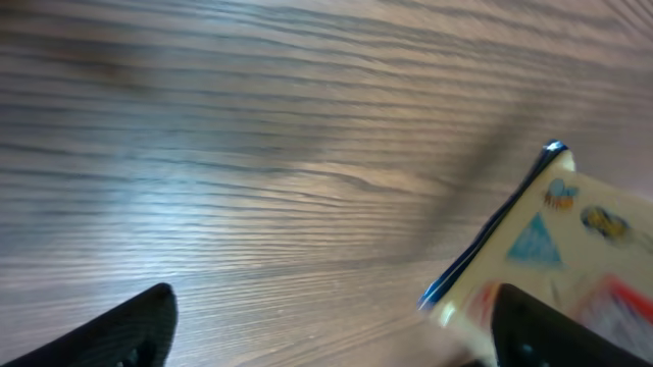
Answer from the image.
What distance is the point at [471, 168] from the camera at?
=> 22.7 cm
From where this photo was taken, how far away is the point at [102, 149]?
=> 11.8 cm
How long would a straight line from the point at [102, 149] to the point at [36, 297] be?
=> 7.9 cm
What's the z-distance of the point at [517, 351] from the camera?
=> 7.9 cm
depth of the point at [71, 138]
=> 11.2 cm
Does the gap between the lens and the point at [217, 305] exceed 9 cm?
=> yes
